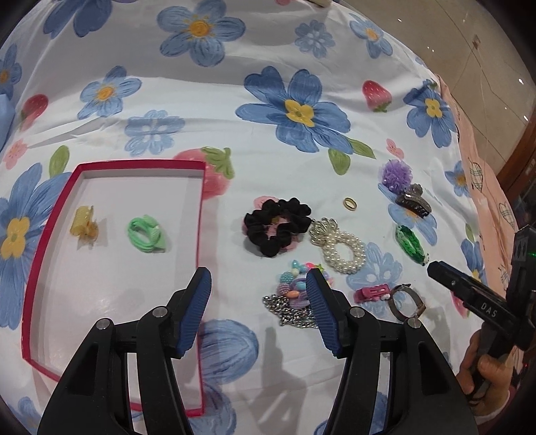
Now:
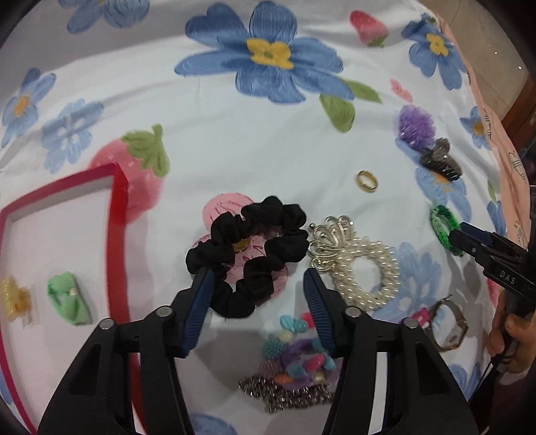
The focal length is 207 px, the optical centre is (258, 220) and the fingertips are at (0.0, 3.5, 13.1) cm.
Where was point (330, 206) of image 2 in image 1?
[325, 212]
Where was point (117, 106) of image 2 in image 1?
[194, 126]
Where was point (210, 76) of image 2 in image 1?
[260, 124]
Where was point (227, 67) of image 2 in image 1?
[270, 119]
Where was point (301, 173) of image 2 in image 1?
[310, 192]
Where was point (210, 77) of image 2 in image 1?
[260, 125]
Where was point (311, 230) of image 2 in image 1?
[312, 222]
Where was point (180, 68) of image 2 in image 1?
[239, 111]
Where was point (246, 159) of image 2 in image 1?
[280, 180]
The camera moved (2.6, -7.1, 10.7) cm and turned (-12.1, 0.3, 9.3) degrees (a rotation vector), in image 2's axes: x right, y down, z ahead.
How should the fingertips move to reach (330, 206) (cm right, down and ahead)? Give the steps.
In image 1: (325, 212)
Lens distortion: small
Without the rotation = (325, 212) rotated by (12.1, -0.3, -9.3) degrees = (320, 156)
Disparity in y = 156 − 206 = -50 px
Pixels from centre = 156 − 220 = -64 px
Depth = (focal length × move down − pixels from centre × move ahead) ÷ disparity = (207 × (-7.1) − (-64) × 10.7) ÷ (-50) = (-1469.7 − (-684.8)) ÷ (-50) = -784.9 ÷ (-50) = 15.7 cm
Right of the camera ≈ 5.7 cm
Down from the camera ≈ -1.1 cm
From the fingertips = (right, down, depth) − fingertips = (5.7, -1.1, 15.7) − (0.0, 3.5, 13.1) = (5.7, -4.6, 2.6) cm
Would closing now pinch that exact spot? no
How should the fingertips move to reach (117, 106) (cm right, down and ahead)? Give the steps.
In image 1: (194, 126)
Lens distortion: too large to triangulate
Depth by eye ≈ 17.4 cm
Right of the camera ≈ -16.7 cm
Down from the camera ≈ -13.5 cm
From the fingertips = (right, down, depth) − fingertips = (-16.7, -13.5, 17.4) − (0.0, 3.5, 13.1) = (-16.7, -17.0, 4.3) cm
Would closing now pinch that exact spot? no
